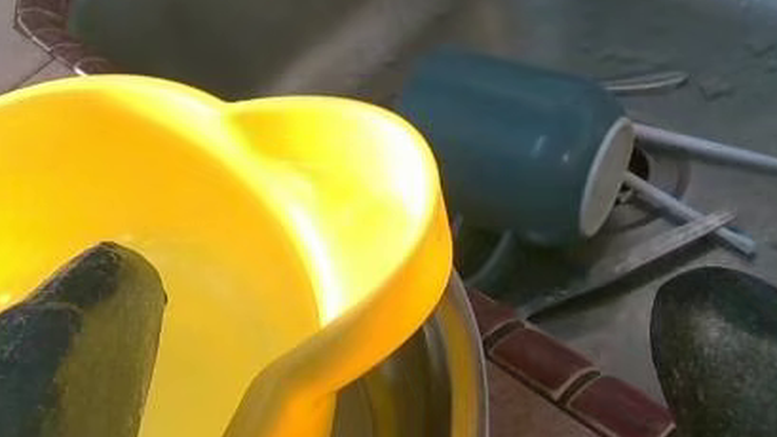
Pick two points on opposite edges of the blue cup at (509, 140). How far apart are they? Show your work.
Physical size ≈ 7.5 cm
Edge pixels: (485, 228), (529, 67)
Size in pixels = √((529 - 485)² + (228 - 67)²) = 167 px
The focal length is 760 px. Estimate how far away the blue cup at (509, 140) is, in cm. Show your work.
Distance = focal length · physical size / size in pixels = 760 · 7.5 / 167 = 34.1 cm
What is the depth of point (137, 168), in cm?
14.6
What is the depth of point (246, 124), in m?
0.133
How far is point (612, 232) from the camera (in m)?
0.355
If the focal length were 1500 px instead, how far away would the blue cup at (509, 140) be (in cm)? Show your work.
Distance = focal length · physical size / size in pixels = 1500 · 7.5 / 167 = 67.4 cm
